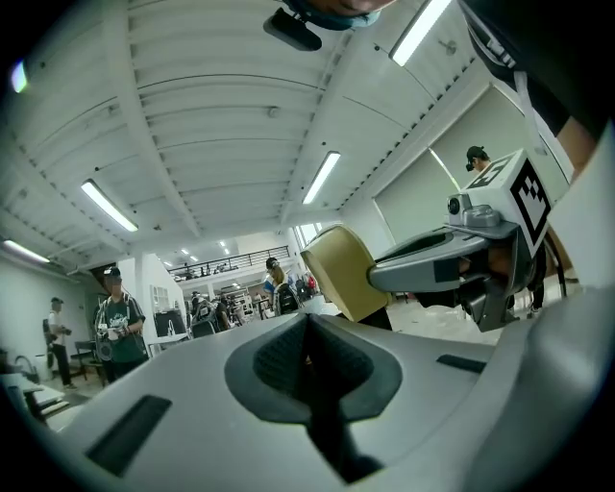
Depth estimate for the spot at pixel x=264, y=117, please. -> About 1.47 metres
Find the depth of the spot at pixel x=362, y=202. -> About 4.10 metres
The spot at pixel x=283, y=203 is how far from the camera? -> About 3.48 metres
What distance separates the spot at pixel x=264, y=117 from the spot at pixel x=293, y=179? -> About 1.35 metres
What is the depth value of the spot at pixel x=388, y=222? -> About 3.72 metres
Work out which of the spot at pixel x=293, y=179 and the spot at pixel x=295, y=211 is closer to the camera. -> The spot at pixel x=293, y=179
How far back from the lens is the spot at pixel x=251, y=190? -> About 2.71 metres
